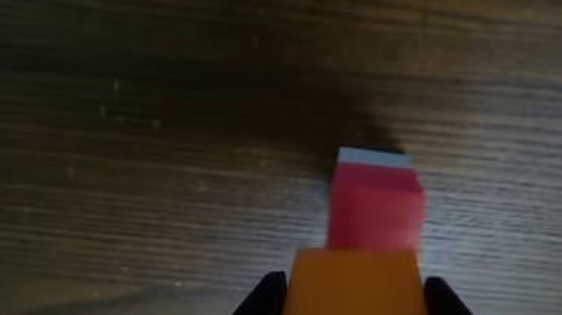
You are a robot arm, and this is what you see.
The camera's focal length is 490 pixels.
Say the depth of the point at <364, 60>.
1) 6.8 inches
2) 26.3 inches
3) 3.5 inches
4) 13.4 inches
1)
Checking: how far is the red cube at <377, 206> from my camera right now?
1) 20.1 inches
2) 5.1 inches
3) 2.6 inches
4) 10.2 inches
2)
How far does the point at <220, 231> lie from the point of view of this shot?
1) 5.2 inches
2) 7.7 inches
2)
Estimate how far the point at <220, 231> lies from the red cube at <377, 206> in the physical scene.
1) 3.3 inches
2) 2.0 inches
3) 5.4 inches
1)
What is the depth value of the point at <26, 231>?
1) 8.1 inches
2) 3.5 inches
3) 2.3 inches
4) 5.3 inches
1)
